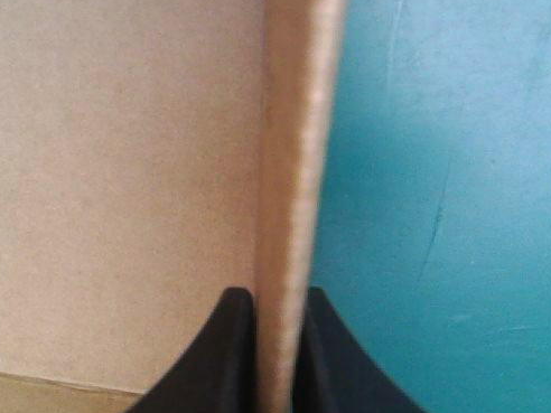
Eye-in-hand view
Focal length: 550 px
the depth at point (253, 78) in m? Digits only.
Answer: 0.159
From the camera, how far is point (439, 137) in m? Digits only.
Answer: 0.165
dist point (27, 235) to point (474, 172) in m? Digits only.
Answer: 0.144
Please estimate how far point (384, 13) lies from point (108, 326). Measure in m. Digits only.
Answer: 0.135
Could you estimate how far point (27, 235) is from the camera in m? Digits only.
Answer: 0.184
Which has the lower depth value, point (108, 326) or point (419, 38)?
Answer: point (419, 38)
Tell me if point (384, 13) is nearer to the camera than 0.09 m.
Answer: no
